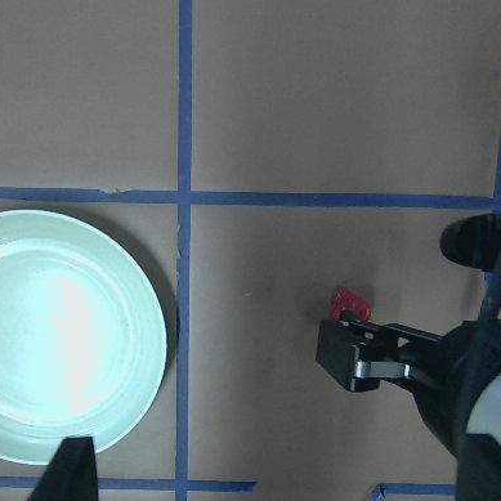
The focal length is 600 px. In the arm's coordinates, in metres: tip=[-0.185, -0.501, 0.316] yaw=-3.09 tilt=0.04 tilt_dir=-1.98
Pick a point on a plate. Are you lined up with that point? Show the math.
Plate: pixel (36, 335)
Spot straight below the gripper: (249, 287)
Gap right in the image ≈ -0.168 m
Gap up in the image ≈ -0.034 m
Image right, in the arm's axes = (cos(yaw), sin(yaw)) = (cos(-3.09), sin(-3.09)) = (-0.999, -0.052)
Image up, in the arm's axes = (-sin(yaw), cos(yaw)) = (0.052, -0.999)
Move = gap right × image right + gap up × image up = -0.168 × (-0.999, -0.052) + (-0.034) × (0.052, -0.999) = (0.166, 0.043) m
Target = tip + move = (-0.185, -0.501) + (0.166, 0.043) = (-0.019, -0.458) m
Distance to move = √(0.166² + 0.043²) = 0.171 m
Lined up (within 0.02 m)? 0.171 ≥ 0.02, so no
